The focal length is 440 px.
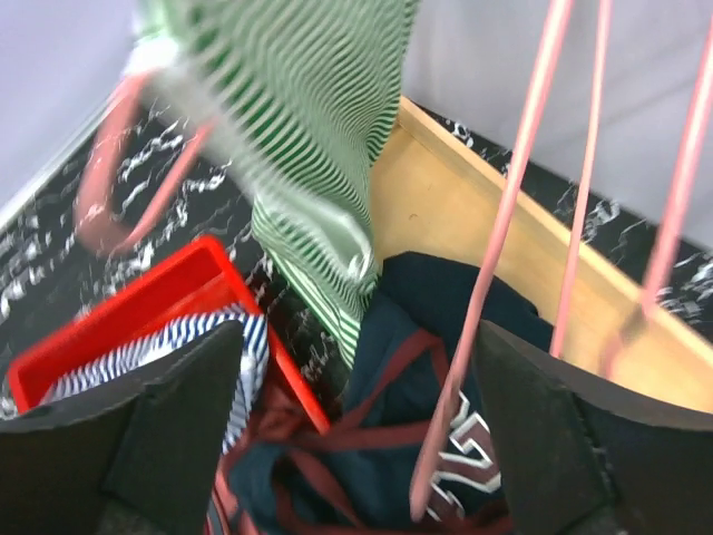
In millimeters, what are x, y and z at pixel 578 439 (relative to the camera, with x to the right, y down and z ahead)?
(39, 30, 77)

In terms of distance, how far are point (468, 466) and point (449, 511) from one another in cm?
4.4

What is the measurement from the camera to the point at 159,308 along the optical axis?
22.31 inches

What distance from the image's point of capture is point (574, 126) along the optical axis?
48.9cm

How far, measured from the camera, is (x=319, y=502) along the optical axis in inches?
14.89

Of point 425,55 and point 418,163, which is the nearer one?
point 425,55

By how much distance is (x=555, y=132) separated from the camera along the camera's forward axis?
514 millimetres

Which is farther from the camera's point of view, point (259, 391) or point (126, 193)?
point (126, 193)

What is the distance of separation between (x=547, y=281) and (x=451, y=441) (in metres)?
0.230

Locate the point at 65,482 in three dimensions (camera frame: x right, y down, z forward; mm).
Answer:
(-41, 29, 60)

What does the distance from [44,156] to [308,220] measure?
0.695 m

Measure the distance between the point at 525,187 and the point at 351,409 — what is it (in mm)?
367

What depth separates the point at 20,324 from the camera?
61.4cm

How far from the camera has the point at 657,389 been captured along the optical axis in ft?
1.560

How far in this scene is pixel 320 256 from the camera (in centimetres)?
30.4

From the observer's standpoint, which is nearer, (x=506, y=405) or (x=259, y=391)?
(x=506, y=405)

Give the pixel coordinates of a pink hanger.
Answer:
(106,234)

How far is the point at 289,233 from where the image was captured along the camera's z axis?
0.909ft
